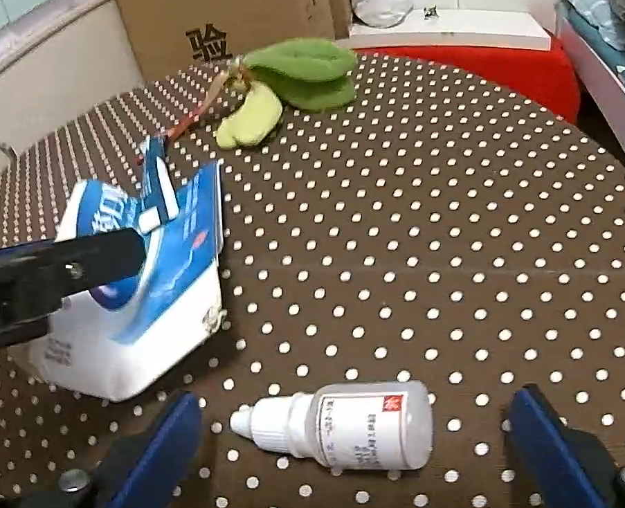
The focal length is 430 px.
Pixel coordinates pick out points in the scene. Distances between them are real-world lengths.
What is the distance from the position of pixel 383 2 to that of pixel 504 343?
137.4 cm

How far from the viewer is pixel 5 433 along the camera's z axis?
14.4 cm

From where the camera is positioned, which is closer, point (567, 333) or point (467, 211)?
point (567, 333)

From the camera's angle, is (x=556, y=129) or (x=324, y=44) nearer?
(x=556, y=129)

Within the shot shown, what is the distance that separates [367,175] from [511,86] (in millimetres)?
1245

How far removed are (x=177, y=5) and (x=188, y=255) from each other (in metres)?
0.94

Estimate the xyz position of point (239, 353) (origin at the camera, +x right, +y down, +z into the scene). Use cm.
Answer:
(-2.7, 3.6, 15.1)

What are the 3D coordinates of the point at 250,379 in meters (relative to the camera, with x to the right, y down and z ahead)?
(-0.022, 0.043, 0.143)

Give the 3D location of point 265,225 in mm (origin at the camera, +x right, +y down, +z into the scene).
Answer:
(-21, -13, 194)

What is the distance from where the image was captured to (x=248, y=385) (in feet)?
0.46

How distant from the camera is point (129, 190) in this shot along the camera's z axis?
0.24m

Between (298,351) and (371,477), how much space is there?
5.2 centimetres

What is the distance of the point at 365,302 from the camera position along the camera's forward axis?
0.15m

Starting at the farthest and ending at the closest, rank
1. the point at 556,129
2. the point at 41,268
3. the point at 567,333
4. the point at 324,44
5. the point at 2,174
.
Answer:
1. the point at 2,174
2. the point at 324,44
3. the point at 556,129
4. the point at 567,333
5. the point at 41,268

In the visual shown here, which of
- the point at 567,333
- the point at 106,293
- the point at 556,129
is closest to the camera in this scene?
the point at 567,333

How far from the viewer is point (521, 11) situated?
1.27m

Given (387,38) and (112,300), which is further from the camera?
(387,38)

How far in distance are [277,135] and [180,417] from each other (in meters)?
0.18

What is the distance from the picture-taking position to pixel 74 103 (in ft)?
2.68

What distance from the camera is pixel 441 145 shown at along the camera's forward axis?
0.692 feet

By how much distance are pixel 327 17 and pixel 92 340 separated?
1.16 metres

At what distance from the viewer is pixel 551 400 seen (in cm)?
11.4

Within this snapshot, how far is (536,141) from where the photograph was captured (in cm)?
20.2
